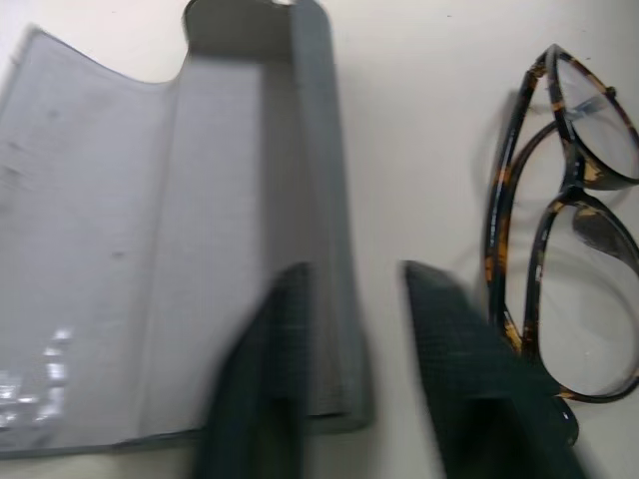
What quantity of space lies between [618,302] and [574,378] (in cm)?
2.8

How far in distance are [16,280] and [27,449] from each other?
0.167 ft

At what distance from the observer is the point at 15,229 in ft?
0.434

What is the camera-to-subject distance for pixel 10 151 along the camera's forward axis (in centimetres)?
14.9

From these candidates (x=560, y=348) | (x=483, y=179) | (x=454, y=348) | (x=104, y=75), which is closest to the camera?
(x=454, y=348)

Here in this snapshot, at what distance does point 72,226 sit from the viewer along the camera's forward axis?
0.133 m

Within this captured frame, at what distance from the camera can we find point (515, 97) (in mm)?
150

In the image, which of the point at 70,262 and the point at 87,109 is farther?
the point at 87,109

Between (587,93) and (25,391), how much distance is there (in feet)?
0.701

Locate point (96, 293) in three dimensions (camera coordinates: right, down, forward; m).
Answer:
(-0.070, 0.016, 0.123)

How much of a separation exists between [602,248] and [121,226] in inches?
6.02

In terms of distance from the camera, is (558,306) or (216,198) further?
(216,198)

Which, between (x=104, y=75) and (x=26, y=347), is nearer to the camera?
(x=26, y=347)

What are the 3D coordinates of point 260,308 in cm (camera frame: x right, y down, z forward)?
(-1.5, 1.6, 9.8)

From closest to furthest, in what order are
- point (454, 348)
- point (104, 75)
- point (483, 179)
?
point (454, 348) → point (483, 179) → point (104, 75)

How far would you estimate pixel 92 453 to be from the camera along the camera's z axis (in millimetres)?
105

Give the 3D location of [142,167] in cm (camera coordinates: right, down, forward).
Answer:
(-6.3, -2.7, 14.0)

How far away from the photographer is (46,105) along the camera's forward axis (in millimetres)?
164

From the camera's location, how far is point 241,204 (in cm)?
14.1

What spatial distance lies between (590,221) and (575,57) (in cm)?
7.7

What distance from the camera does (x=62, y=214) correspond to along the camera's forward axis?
0.136m

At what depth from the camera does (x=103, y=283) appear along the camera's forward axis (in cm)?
12.3

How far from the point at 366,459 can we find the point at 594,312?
0.250 feet
